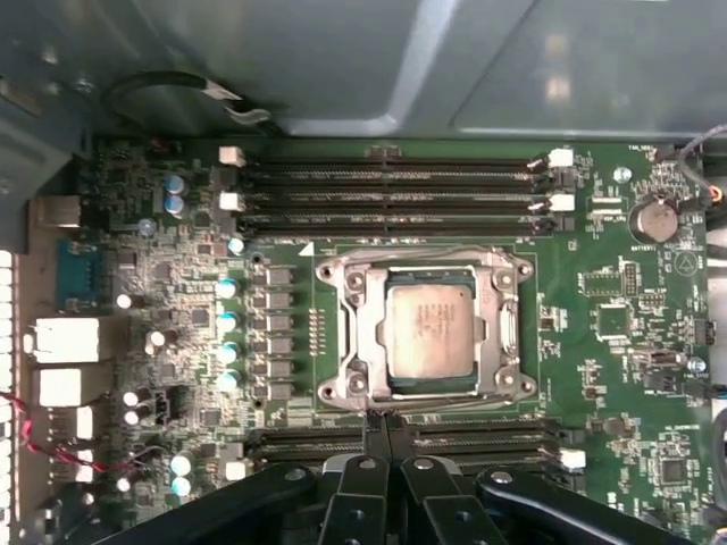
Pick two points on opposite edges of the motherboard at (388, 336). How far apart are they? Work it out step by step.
Real size: about 28.3 cm
Endpoints: (128, 332), (712, 342)
Apparent size = sqrt((712 - 128)^2 + (342 - 332)^2) = 584 px
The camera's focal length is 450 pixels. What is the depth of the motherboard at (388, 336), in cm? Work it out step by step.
Depth = focal length * real size / apparent size = 450 * 28.3 / 584 = 21.8 cm
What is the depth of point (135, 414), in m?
0.194
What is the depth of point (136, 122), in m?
0.182
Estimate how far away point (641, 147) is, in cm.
22.7
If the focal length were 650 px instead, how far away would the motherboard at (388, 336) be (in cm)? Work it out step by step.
Depth = focal length * real size / apparent size = 650 * 28.3 / 584 = 31.5 cm
